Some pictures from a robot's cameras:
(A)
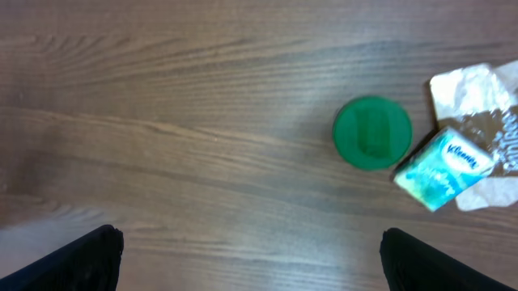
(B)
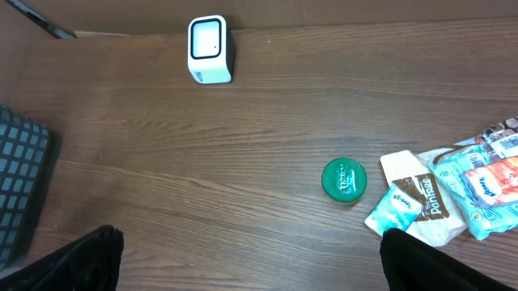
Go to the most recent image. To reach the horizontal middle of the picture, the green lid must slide left.
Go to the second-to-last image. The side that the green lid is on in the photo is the right.
